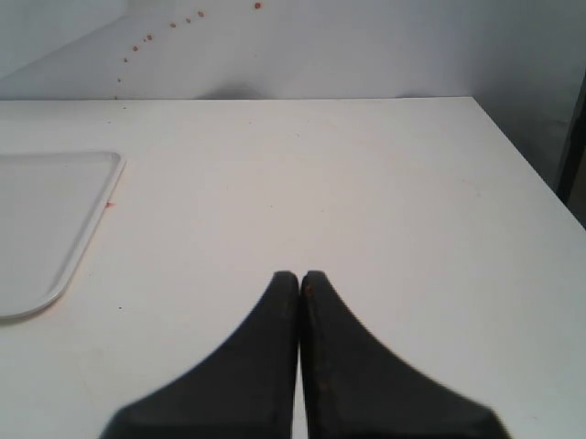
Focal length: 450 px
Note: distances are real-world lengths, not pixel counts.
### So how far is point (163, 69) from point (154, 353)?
~53.5 centimeters.

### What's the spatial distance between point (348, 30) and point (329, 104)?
~11.6 centimeters.

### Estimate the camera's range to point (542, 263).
~42.0 centimeters.

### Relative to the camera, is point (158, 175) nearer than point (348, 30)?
Yes.

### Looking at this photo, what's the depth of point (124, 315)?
~36.9 centimeters.

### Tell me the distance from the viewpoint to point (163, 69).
~74.5 centimeters.

